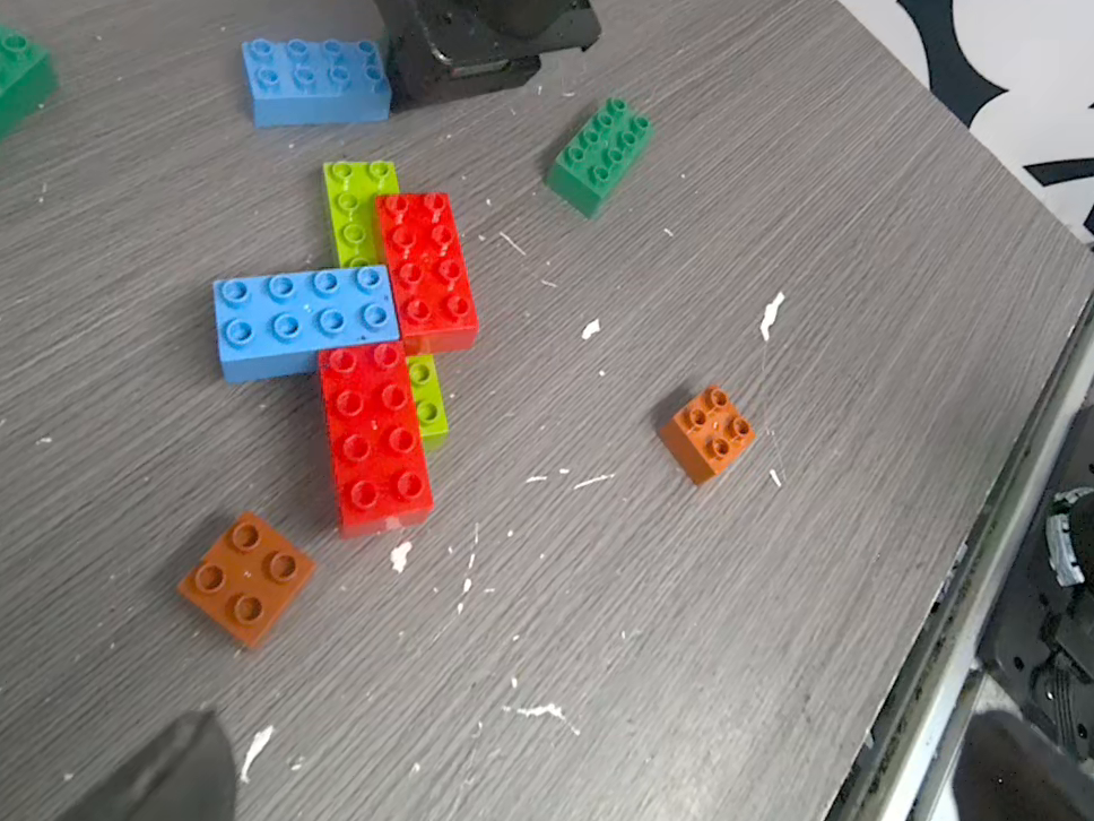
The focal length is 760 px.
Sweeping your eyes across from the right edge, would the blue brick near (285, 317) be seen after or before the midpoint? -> After.
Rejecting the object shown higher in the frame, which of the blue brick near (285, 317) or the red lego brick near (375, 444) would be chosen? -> The red lego brick.
